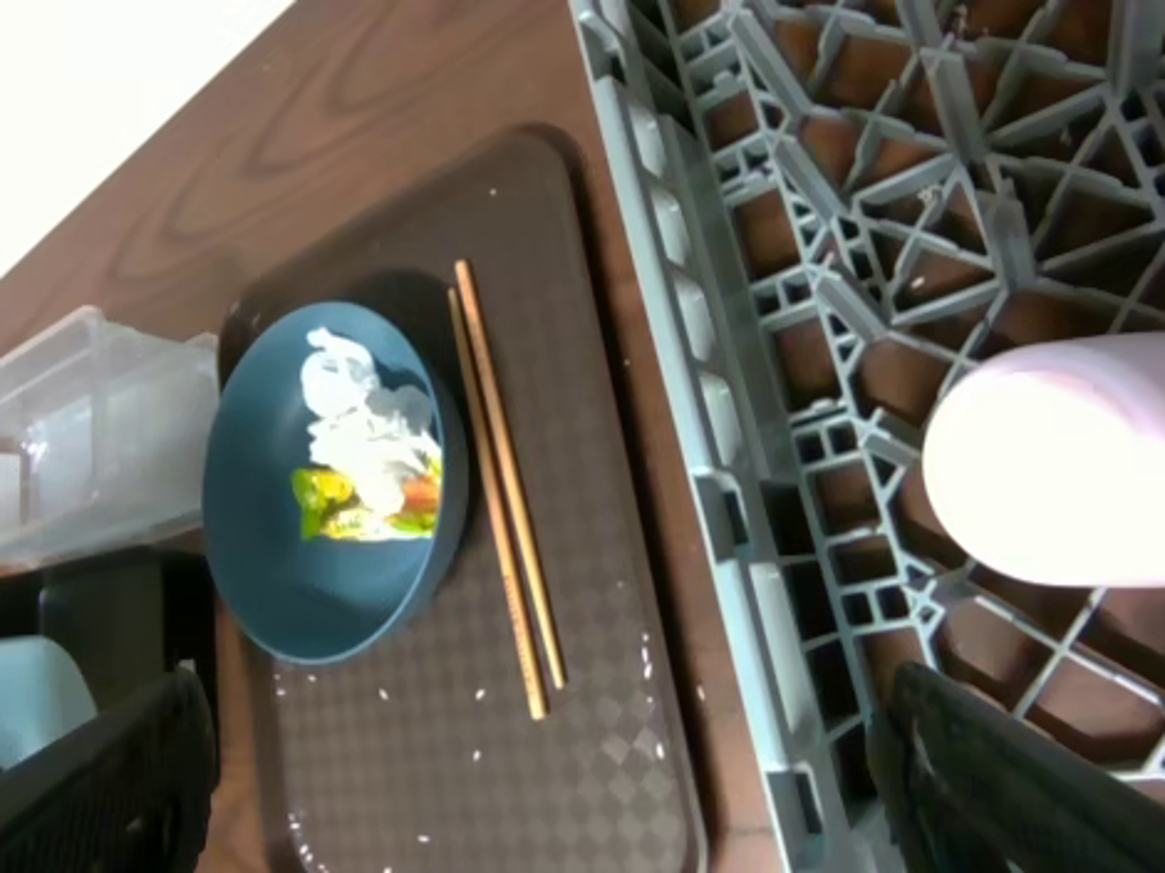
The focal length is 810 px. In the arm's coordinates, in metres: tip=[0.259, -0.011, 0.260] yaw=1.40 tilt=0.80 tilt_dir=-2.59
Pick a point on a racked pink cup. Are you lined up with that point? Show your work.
Racked pink cup: pixel (1124, 445)
Where the gripper would land if lowered vertically: (914, 614)
Offset right in the picture ≈ 0.064 m
Offset up in the picture ≈ 0.046 m
Picture right, in the arm's axes = (cos(yaw), sin(yaw)) = (cos(1.40), sin(1.40)) = (0.170, 0.985)
Picture up, in the arm's axes = (-sin(yaw), cos(yaw)) = (-0.985, 0.170)
Move = offset right × picture right + offset up × picture up = 0.064 × (0.170, 0.985) + 0.046 × (-0.985, 0.170) = (-0.034, 0.071) m
Target = tip + move = (0.259, -0.011) + (-0.034, 0.071) = (0.225, 0.060) m
Length of the move = √((-0.034)² + 0.071²) = 0.079 m
Lined up (within 0.02 m)? 0.079 ≥ 0.02, so no
